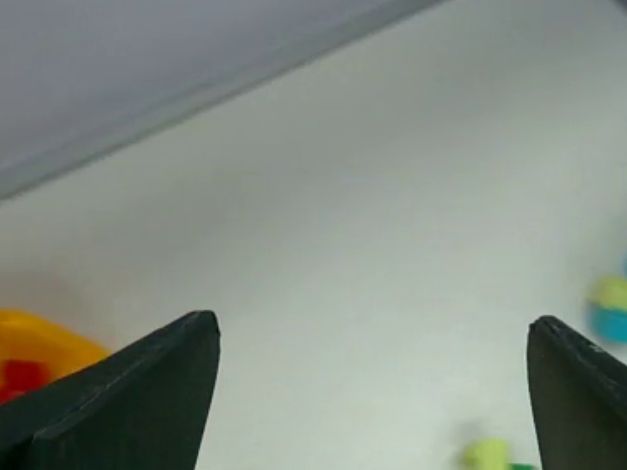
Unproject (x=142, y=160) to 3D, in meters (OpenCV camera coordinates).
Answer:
(-0.130, -0.057, 0.521)

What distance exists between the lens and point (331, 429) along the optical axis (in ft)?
1.44

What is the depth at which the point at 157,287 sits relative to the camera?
473 mm

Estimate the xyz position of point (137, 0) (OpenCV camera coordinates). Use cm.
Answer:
(-12.0, -16.1, 47.0)

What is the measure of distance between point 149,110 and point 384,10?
254 millimetres

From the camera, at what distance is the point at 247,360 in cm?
45.5

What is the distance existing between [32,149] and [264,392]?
25.4 cm

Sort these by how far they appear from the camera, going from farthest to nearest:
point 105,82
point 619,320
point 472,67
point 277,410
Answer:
point 472,67, point 105,82, point 619,320, point 277,410

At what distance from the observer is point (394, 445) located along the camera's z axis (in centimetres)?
43.7

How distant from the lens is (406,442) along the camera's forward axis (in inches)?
17.28

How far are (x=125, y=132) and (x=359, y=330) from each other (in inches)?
9.60

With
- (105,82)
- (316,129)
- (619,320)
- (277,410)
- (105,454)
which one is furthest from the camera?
(316,129)

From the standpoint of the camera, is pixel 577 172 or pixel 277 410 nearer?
pixel 277 410

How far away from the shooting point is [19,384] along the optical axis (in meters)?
0.41

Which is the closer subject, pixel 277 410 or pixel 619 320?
pixel 277 410

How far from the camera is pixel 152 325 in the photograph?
18.07 inches

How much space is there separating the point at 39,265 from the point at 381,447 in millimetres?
265

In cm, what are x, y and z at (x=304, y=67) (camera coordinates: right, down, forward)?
(-0.7, -14.8, 58.8)

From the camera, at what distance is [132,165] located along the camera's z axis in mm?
518

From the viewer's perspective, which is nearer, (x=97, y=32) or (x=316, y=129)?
(x=97, y=32)

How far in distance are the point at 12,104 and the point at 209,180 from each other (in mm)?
142

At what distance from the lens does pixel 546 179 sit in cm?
56.5

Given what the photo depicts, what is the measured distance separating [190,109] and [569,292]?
346 millimetres
